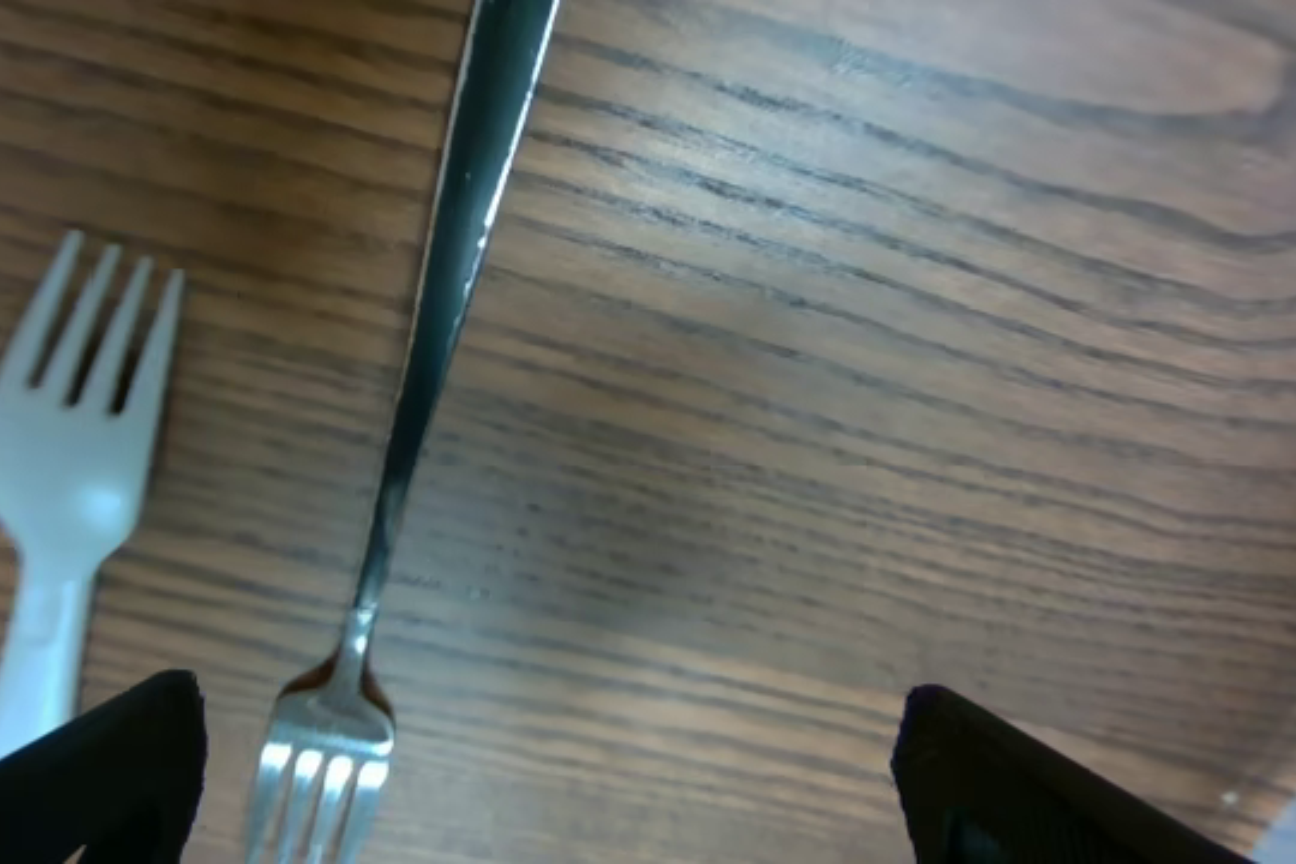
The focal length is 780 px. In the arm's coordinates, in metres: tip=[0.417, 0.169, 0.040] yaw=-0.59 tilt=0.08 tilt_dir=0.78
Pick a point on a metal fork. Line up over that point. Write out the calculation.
Metal fork: pixel (414, 433)
Spot straight below the gripper: (545, 524)
Offset right in the image ≈ -0.023 m
Offset up in the image ≈ 0.017 m
Image right, in the arm's axes = (cos(yaw), sin(yaw)) = (cos(-0.59), sin(-0.59)) = (0.831, -0.556)
Image up, in the arm's axes = (-sin(yaw), cos(yaw)) = (0.556, 0.831)
Move = offset right × image right + offset up × image up = -0.023 × (0.831, -0.556) + 0.017 × (0.556, 0.831) = (-0.010, 0.027) m
Target = tip + move = (0.417, 0.169) + (-0.010, 0.027) = (0.407, 0.196) m
Distance to move = √((-0.010)² + 0.027²) = 0.029 m
Lined up before moving (within 0.02 m)? 0.029 ≥ 0.02, so no
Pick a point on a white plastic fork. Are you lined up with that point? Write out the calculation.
White plastic fork: pixel (68, 490)
Spot straight below the gripper: (545, 524)
Offset right in the image ≈ -0.076 m
Offset up in the image ≈ 0.011 m
Image right, in the arm's axes = (cos(yaw), sin(yaw)) = (cos(-0.59), sin(-0.59)) = (0.831, -0.556)
Image up, in the arm's axes = (-sin(yaw), cos(yaw)) = (0.556, 0.831)
Move = offset right × image right + offset up × image up = -0.076 × (0.831, -0.556) + 0.011 × (0.556, 0.831) = (-0.057, 0.051) m
Target = tip + move = (0.417, 0.169) + (-0.057, 0.051) = (0.360, 0.220) m
Distance to move = √((-0.057)² + 0.051²) = 0.076 m
Lined up (within 0.02 m)? 0.076 ≥ 0.02, so no
